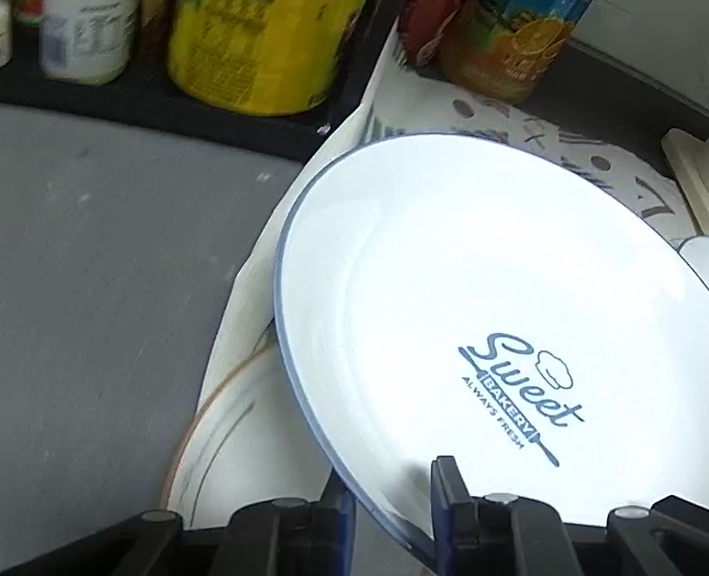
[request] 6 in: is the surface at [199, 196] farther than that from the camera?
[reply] Yes.
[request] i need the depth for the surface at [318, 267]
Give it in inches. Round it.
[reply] 7 in.
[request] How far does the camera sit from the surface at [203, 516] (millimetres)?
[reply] 185 mm.
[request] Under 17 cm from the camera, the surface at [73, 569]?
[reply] Yes.
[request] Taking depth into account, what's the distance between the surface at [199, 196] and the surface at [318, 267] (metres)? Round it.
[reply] 0.14 m.
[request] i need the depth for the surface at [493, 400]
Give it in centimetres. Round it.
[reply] 19 cm.
